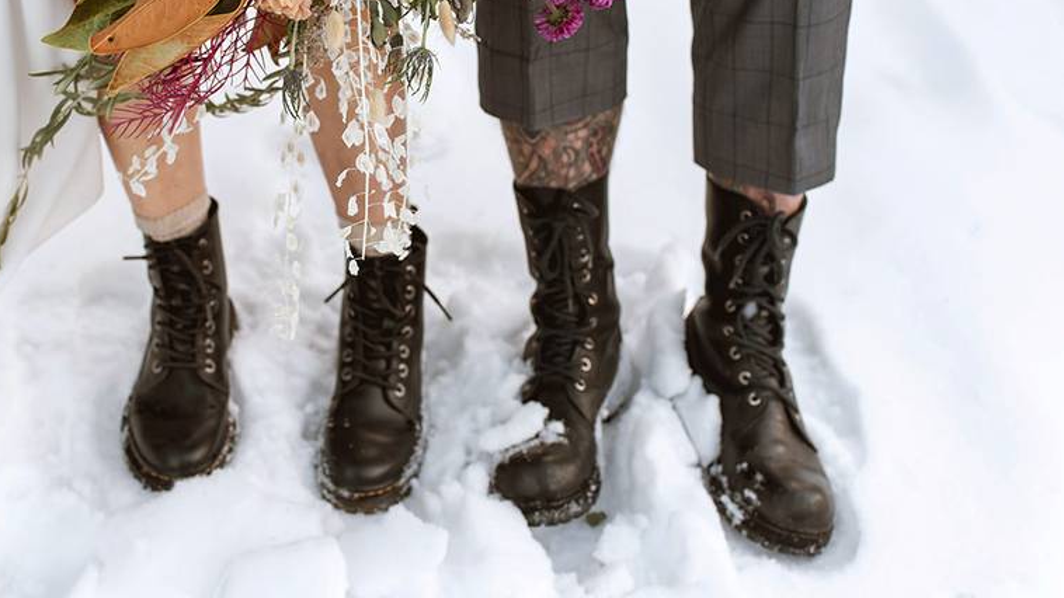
Question: What is the Euclidean distance between point (236, 187) and the boot laces at (760, 298)? Answer in a sentence.
Answer: The distance of point (236, 187) from the boot laces at (760, 298) is about 0.64 m.

Question: How long would a straight line from point (765, 388) to the black lace-up boot at (755, 381) be? Reply in plain English.
Answer: Straight-line distance, point (765, 388) to the black lace-up boot at (755, 381): 0.01 m.

Question: Camera-to-boot laces at (760, 298) range? Answer in a sentence.
Answer: The estimated depth of the boot laces at (760, 298) from the camera is 1.61 m.

Question: How far is point (765, 388) from me, looking through this camera? Answer in a sentence.
Answer: From where the picture was taken, point (765, 388) is about 1.60 m away.

Question: how far away is point (483, 155) from the boot sole at (739, 506)
Answer in a sentence.
Answer: A string stretched from the boot sole at (739, 506) to point (483, 155) would measure 0.61 m.

